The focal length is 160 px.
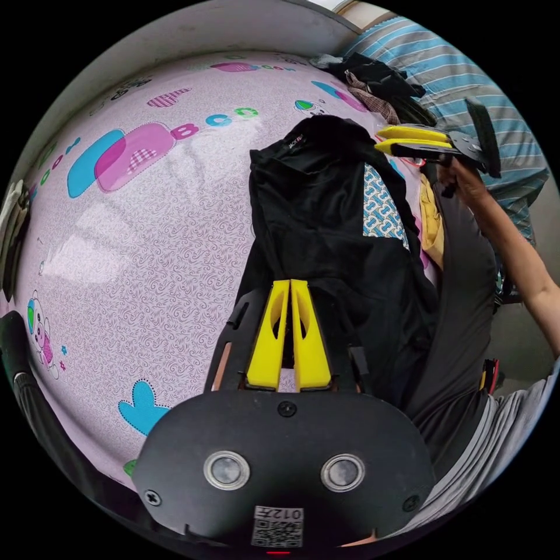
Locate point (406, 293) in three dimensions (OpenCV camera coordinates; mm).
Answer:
(212, 15, 236)

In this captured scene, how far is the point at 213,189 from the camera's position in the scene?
189 millimetres

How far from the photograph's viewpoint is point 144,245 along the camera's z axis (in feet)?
0.517

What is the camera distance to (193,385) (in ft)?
0.544

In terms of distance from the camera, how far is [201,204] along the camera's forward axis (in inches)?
7.22

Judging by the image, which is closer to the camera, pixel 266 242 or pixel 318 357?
pixel 318 357

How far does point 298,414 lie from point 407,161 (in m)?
0.743

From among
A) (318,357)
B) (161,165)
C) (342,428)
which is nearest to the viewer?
(342,428)

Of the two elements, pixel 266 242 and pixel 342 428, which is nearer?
pixel 342 428

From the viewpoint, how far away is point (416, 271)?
24.0 cm

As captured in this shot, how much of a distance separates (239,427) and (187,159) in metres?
0.299

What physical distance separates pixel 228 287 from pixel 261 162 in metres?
0.170

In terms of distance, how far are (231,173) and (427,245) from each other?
0.468 meters

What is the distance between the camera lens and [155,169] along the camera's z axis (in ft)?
0.520

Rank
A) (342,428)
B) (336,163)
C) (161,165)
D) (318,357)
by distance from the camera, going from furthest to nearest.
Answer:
(336,163)
(161,165)
(318,357)
(342,428)

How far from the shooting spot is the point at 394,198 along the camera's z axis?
23.4cm

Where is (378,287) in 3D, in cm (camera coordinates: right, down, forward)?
(14.6, 0.4, 22.9)

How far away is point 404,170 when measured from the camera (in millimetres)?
370

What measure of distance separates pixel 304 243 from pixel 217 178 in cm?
15.6

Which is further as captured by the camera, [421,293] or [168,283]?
[421,293]

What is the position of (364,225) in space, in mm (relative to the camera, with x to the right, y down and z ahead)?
(130, -96, 236)

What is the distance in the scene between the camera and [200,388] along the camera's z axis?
16.8 centimetres

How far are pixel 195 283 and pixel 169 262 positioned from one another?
1.67 inches
